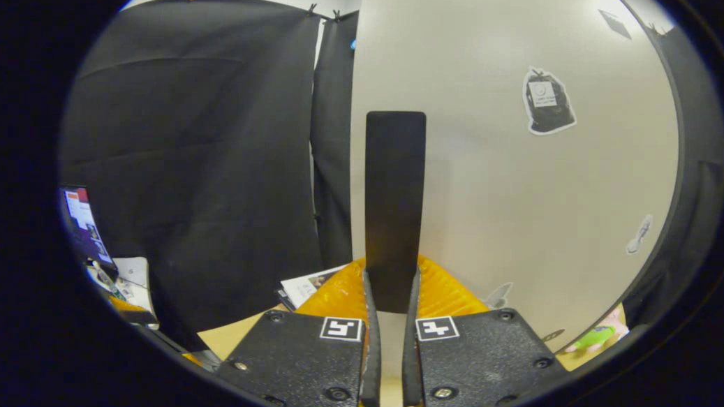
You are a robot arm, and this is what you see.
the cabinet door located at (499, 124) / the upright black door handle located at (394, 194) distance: 8.6 centimeters
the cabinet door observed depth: 13.2 centimeters
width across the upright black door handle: 3.0 centimeters
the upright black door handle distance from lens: 11.5 centimeters
